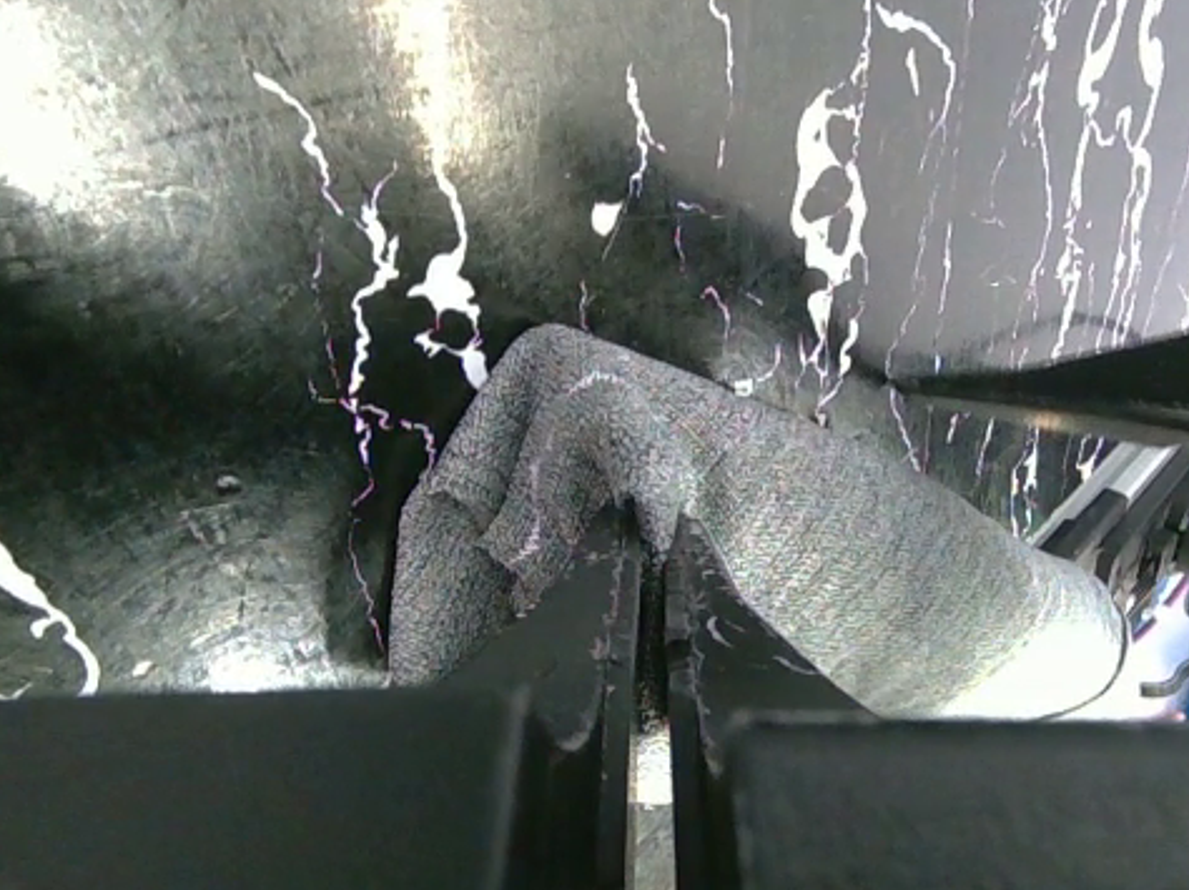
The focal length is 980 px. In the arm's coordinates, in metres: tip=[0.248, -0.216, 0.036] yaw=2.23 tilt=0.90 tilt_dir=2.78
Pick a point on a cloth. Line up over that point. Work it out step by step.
Cloth: pixel (924, 610)
Going straight down, the gripper lands at: (541, 472)
Gap right in the image ≈ 0.063 m
Gap up in the image ≈ -0.041 m
Image right, in the arm's axes = (cos(yaw), sin(yaw)) = (cos(2.23), sin(2.23)) = (-0.612, 0.790)
Image up, in the arm's axes = (-sin(yaw), cos(yaw)) = (-0.790, -0.612)
Move = gap right · image right + gap up · image up = 0.063 · (-0.612, 0.790) + (-0.041) · (-0.790, -0.612) = (-0.006, 0.075) m
New position = tip + move = (0.248, -0.216) + (-0.006, 0.075) = (0.242, -0.141) m
Length of the move = √((-0.006)² + 0.075²) = 0.075 m
Already lined up (within 0.02 m)? 0.075 ≥ 0.02, so no
